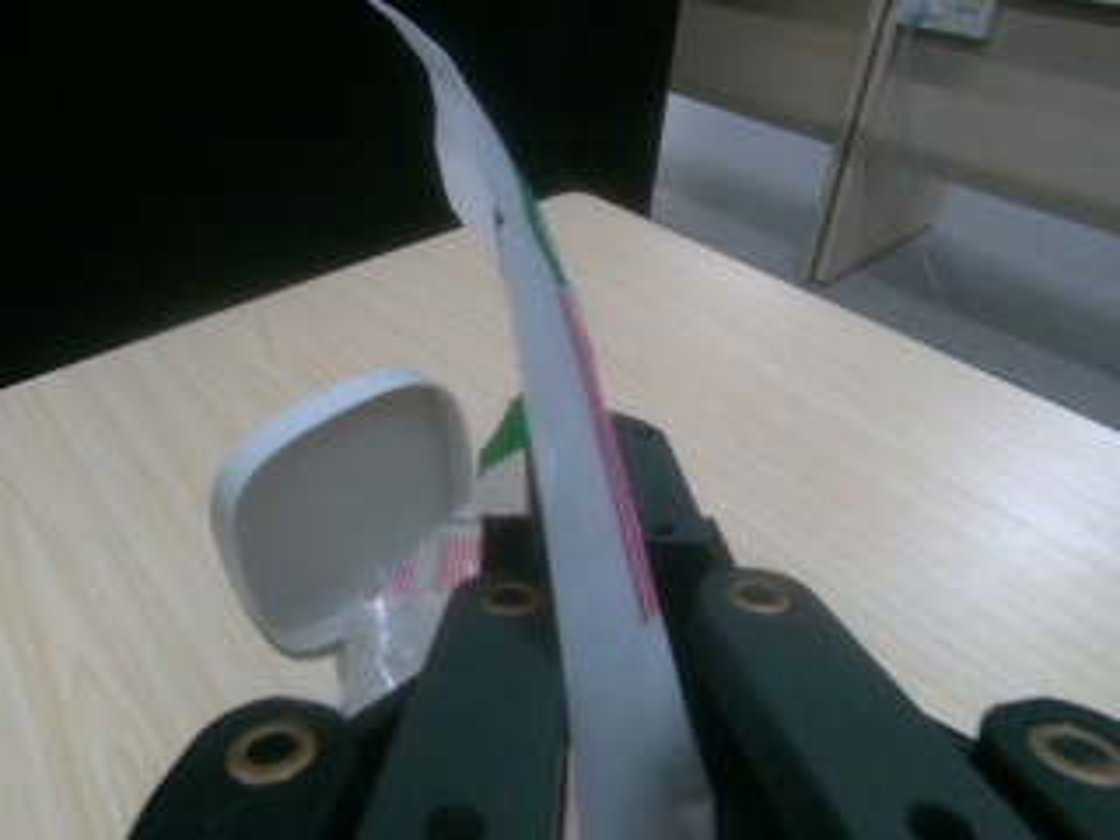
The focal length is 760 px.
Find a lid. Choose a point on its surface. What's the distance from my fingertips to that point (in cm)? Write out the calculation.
Where the fingertips would meet: pixel (576, 464), depth ≈ 11.2 cm
Lid: pixel (344, 481), depth ≈ 19.9 cm
Forward = object depth - fingertip depth = 19.9 - 11.2 = 8.7 cm
Right of the fingertips ≈ -5.4 cm
Down from the fingertips ≈ 1.0 cm
Total distance = √(forward² + right² + down²) = √(8.7² + (-5.4)² + 1.0²) = 10.3 cm
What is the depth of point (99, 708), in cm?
31.9
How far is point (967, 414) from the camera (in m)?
0.479
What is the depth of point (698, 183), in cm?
229.5
